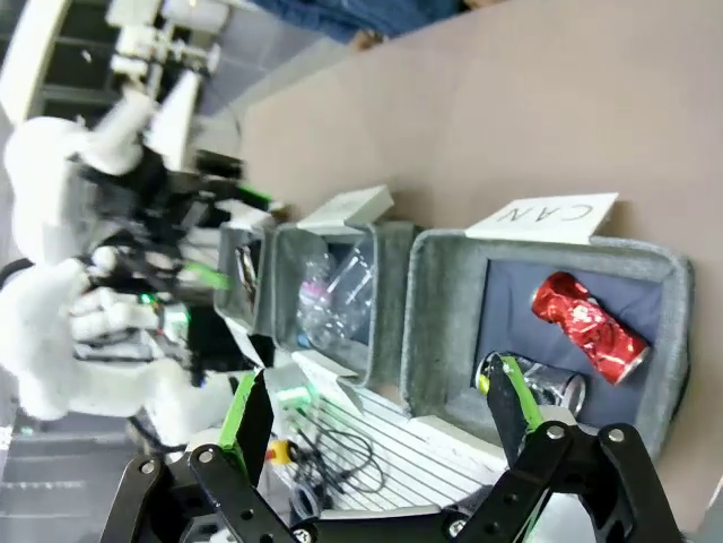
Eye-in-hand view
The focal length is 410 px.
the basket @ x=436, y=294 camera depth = 47.5 cm.
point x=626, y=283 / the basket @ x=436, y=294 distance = 21.5 cm.
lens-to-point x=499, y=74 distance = 46.9 cm.
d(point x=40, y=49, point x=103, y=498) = 509.7 cm.
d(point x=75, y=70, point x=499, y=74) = 551.8 cm.
